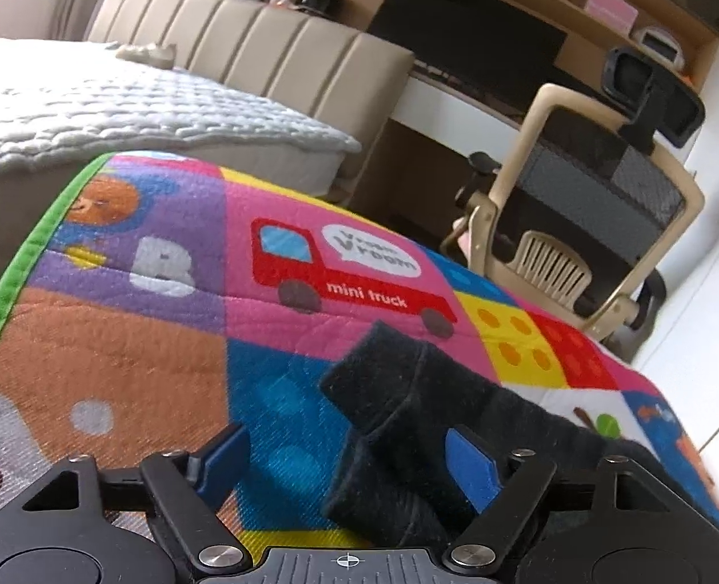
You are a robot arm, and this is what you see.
sensor-to-spot at (x=291, y=45) distance:
114.8cm
depth reading for the spot at (x=280, y=53):
116.7cm
nearer the camera, the spot at (x=522, y=279) or the spot at (x=553, y=491):
The spot at (x=553, y=491)
the spot at (x=248, y=162) depth beyond the spot at (x=243, y=416):
55.3cm
the spot at (x=479, y=579) camera range:
5.1cm
direct distance the spot at (x=479, y=579)–the spot at (x=522, y=279):
93.2cm
